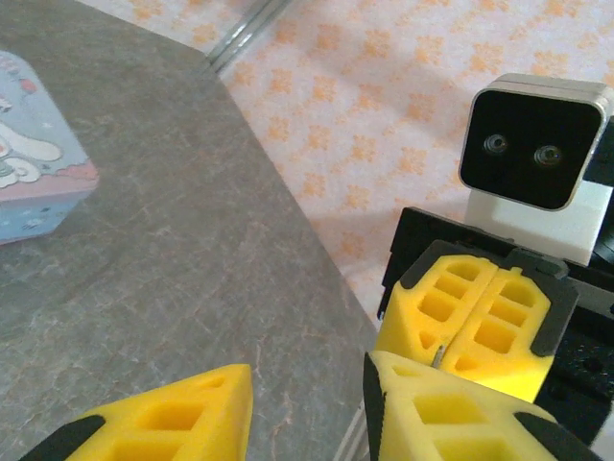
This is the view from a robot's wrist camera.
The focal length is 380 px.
**If the photo were mistakenly rotated 180 degrees and then flipped left-to-right, which side of centre would the key at pixel (438, 358) be on, left or right?**
Right

**Which side of the tin at pixel (38, 173) would you tap to send it away from the middle of the picture, right or left?**
Right

**A person stands in front of the camera, facing it. Which of their hands, right or left, is nearer to the key at pixel (438, 358)?**
Left

